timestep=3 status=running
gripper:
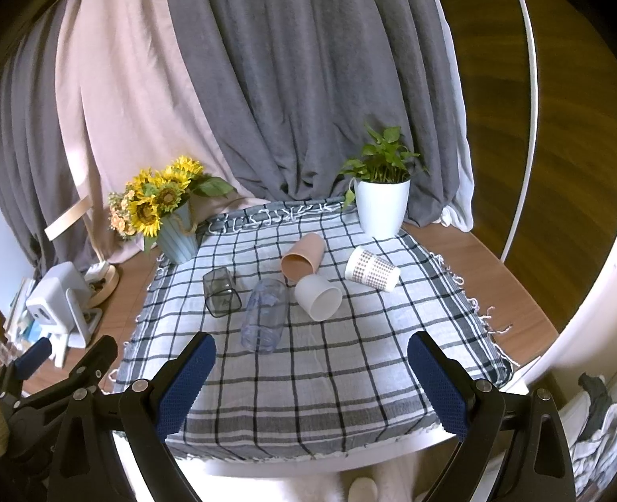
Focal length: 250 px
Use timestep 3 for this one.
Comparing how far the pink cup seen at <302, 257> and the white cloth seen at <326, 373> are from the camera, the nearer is the white cloth.
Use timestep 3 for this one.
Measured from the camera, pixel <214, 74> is 0.462 metres away.
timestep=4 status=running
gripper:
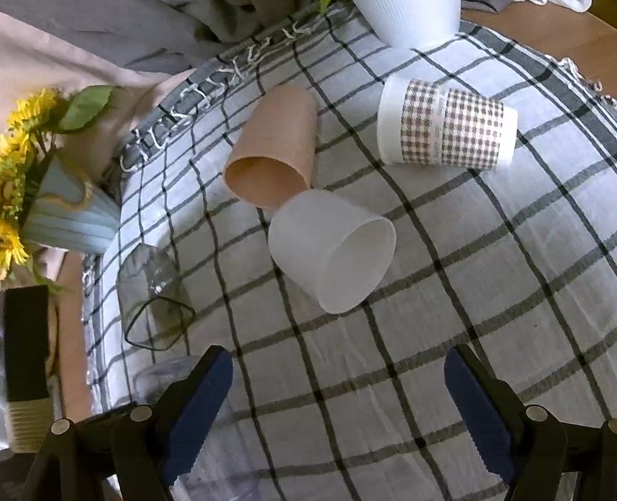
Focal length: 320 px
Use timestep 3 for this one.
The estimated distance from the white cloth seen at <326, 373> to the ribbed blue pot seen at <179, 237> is 0.490 metres.
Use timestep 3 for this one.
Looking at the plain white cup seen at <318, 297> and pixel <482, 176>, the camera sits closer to the plain white cup seen at <318, 297>.
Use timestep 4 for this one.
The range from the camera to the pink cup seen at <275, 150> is 0.225 metres.
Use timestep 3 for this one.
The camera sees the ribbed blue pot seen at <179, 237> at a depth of 0.578 metres.
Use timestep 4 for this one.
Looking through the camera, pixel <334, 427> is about 0.190 metres away.
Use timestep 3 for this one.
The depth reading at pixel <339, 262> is 0.547 metres.
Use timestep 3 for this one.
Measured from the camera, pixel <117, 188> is 0.558 metres away.
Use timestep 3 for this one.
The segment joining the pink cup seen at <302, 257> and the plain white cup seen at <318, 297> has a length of 0.145 metres.
